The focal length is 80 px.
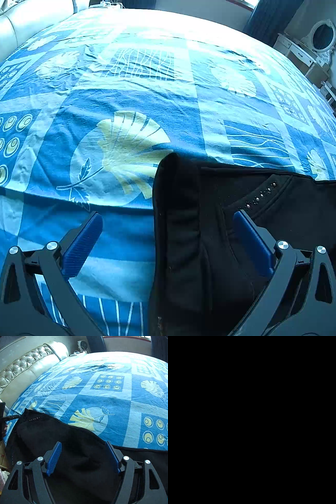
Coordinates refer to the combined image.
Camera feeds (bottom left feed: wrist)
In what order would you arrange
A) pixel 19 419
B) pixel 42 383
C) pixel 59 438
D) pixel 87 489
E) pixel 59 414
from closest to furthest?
1. pixel 87 489
2. pixel 59 438
3. pixel 59 414
4. pixel 19 419
5. pixel 42 383

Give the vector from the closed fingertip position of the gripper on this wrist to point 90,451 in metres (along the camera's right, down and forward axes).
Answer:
(0.015, 0.034, 0.048)

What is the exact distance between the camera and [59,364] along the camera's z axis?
102.7cm

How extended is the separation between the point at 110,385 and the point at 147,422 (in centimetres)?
22.7

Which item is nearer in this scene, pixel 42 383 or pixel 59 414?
pixel 59 414

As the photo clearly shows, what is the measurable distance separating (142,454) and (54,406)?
1.250 ft

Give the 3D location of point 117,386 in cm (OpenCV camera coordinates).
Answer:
(14.6, -14.9, 30.4)

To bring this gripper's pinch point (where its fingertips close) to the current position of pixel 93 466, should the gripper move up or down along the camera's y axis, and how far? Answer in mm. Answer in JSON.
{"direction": "down", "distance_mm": 64}

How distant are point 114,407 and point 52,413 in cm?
25.4

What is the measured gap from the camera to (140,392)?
247mm

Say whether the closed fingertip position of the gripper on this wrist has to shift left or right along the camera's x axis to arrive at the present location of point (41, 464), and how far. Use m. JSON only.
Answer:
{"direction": "left", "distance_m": 0.045}

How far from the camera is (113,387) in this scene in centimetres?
30.7

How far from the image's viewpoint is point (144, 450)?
0.451 feet

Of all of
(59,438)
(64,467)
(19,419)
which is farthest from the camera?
(19,419)

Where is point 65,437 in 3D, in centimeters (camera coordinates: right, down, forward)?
(-5.4, 5.1, 21.8)

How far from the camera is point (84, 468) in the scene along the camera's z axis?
15.6 centimetres

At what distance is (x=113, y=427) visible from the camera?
0.21 metres

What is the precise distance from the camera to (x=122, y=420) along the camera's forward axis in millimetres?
211

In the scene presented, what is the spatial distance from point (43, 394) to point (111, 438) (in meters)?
0.53

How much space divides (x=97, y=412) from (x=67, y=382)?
0.35m

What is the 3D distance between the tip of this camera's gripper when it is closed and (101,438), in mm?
74

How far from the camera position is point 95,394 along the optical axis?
0.31 m

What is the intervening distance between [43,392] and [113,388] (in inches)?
19.51

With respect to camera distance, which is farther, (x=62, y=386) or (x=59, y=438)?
(x=62, y=386)

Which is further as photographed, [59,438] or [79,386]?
[79,386]

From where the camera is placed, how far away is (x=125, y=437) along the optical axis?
0.601 feet

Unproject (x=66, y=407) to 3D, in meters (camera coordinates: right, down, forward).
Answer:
(-0.069, -0.049, 0.315)
